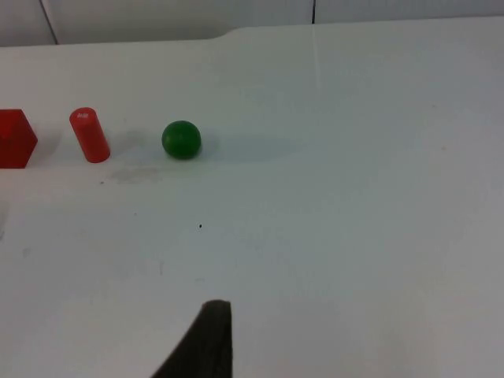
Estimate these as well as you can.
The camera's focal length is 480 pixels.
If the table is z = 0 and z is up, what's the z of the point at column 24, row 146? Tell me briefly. The point at column 24, row 146 is 0.017 m above the table.
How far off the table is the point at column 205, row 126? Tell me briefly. Measured up from the table, the point at column 205, row 126 is at 0.000 m.
